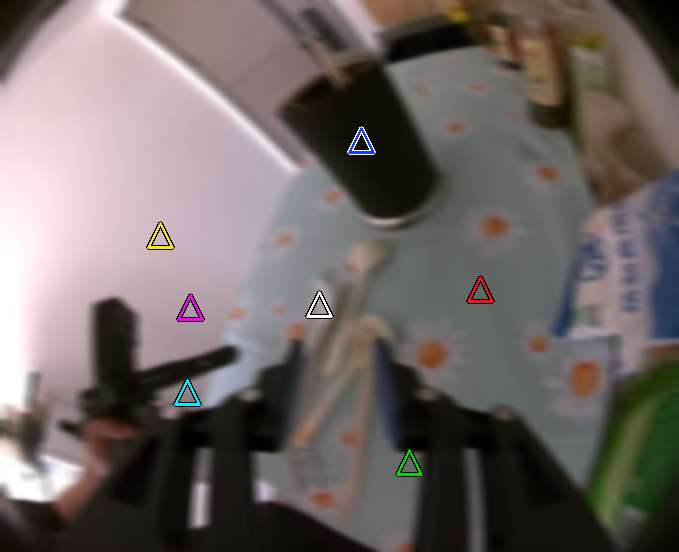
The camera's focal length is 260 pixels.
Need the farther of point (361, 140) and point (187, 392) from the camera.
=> point (187, 392)
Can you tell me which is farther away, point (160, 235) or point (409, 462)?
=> point (160, 235)
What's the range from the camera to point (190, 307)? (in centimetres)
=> 134.6cm
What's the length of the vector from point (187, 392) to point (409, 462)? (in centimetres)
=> 152.5cm
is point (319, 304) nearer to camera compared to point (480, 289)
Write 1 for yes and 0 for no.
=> 0
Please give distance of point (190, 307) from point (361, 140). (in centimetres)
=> 147.2cm
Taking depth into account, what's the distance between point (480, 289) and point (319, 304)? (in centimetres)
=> 15.9cm
